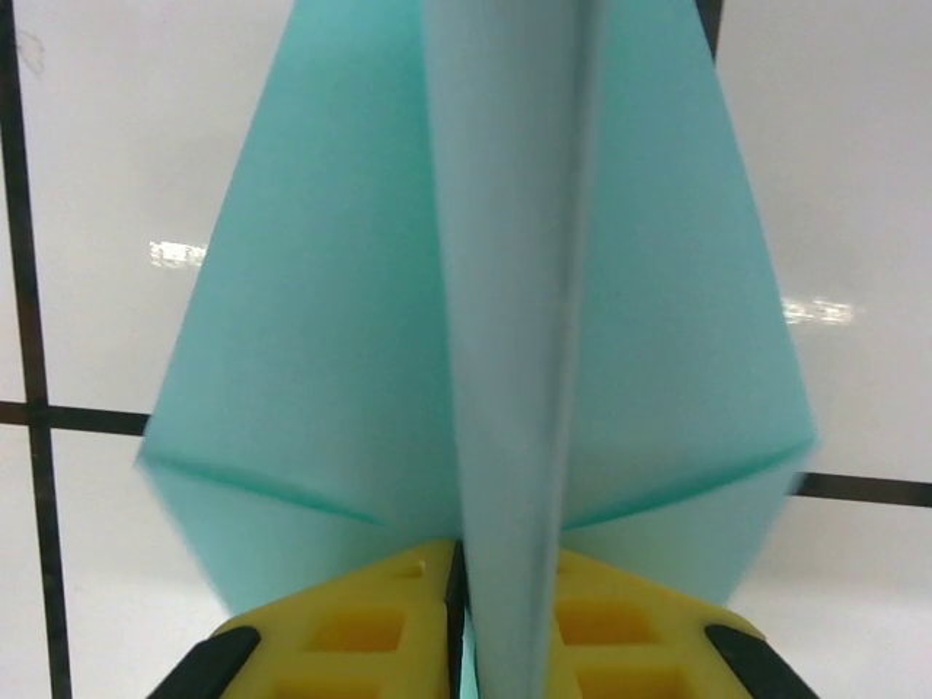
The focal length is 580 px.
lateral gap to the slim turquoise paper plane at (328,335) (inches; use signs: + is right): -0.9
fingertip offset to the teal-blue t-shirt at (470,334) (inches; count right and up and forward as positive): can't see any teal-blue t-shirt
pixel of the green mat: can't see any green mat
